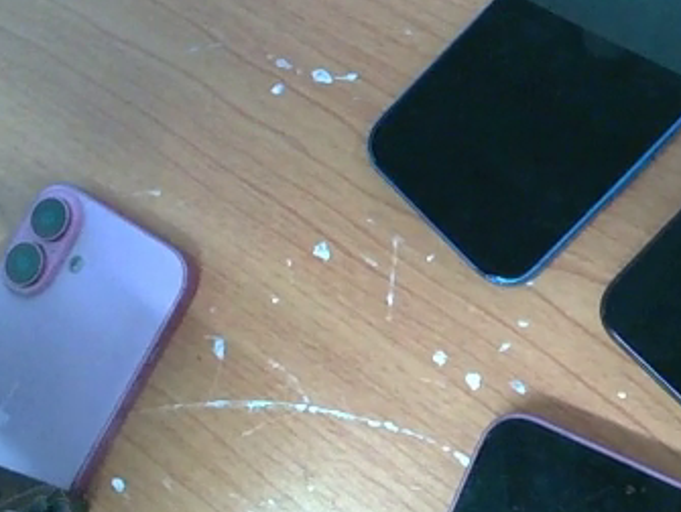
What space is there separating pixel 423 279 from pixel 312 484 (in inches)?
2.82

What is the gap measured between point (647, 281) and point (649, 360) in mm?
22

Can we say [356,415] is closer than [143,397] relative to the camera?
Yes

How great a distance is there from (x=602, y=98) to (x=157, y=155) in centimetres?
15.4

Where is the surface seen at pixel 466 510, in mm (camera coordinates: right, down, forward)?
(35, 71, 219)

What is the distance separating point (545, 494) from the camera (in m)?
0.212

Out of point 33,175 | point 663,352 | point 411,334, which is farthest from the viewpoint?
point 33,175

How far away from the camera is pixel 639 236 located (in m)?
0.223

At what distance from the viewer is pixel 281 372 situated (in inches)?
10.13

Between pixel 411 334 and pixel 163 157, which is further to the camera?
pixel 163 157

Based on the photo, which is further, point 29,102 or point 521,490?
point 29,102

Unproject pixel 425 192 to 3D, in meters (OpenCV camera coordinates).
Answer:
(0.027, -0.020, 0.244)

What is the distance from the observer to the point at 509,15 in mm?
244

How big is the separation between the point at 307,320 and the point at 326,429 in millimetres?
35

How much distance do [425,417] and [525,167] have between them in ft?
0.264

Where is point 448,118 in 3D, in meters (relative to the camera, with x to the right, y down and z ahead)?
(0.034, -0.042, 0.245)

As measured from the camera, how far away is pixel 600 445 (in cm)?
20.8

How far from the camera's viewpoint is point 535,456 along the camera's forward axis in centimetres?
21.4

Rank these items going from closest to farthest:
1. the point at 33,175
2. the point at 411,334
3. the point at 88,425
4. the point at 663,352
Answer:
the point at 663,352 → the point at 411,334 → the point at 88,425 → the point at 33,175

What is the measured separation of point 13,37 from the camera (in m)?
0.323

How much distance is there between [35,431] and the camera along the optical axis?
0.915 feet

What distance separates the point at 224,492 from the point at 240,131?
11.9 centimetres

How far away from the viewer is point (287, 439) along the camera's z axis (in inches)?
9.93
